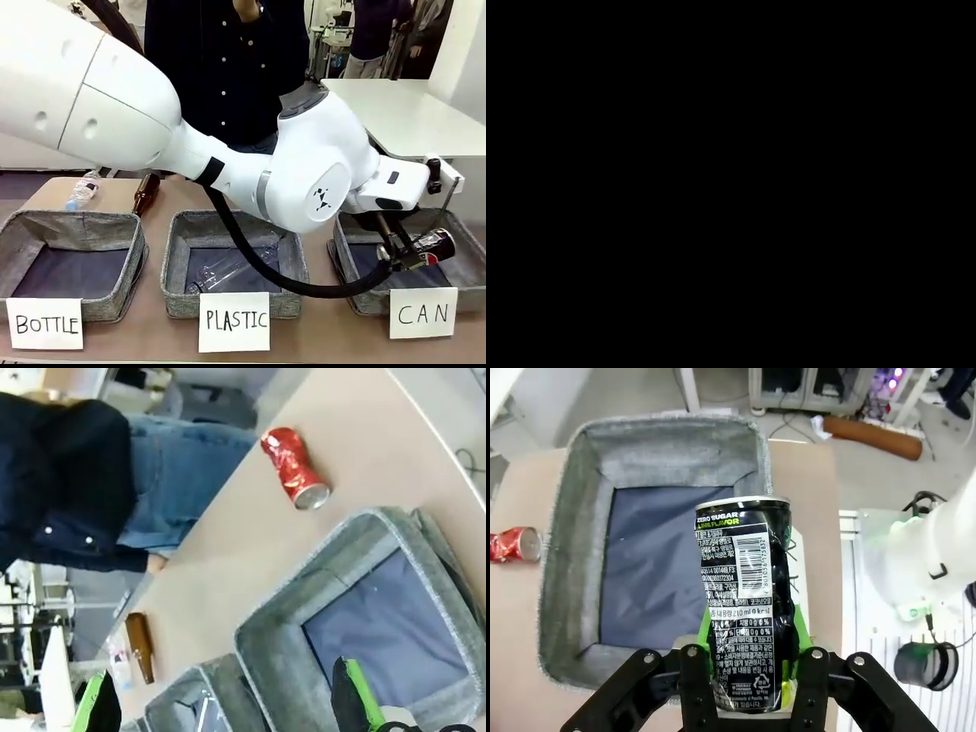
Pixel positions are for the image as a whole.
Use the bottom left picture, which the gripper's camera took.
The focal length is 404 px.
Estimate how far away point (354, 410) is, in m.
0.472
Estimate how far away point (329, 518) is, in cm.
52.3
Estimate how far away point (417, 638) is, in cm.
41.0
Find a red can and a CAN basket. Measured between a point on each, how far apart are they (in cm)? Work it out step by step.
Red can: at (296, 467), depth ≈ 51.6 cm
CAN basket: at (354, 547), depth ≈ 42.4 cm
Difference in the image plane ≈ 12.2 cm
Depth difference = 51.6 - 42.4 = 9.2 cm
Straight-line distance = √(difference in the image plane² + depth difference²) = √(12.2² + 9.2²) = 15.3 cm
